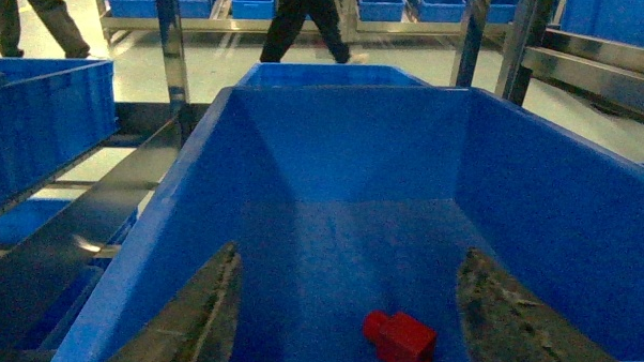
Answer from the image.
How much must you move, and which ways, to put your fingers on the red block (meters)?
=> 0.065 meters right / 0.224 meters down / 0.147 meters forward
